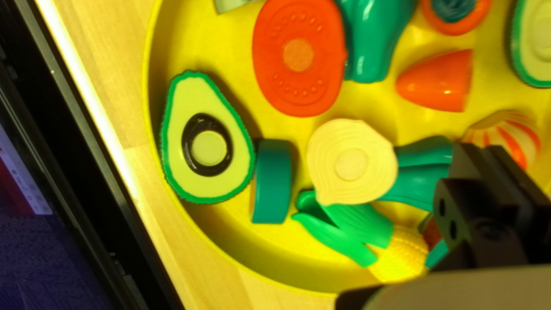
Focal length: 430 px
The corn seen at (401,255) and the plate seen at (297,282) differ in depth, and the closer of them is the corn.
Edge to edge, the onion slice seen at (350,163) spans 5 cm.
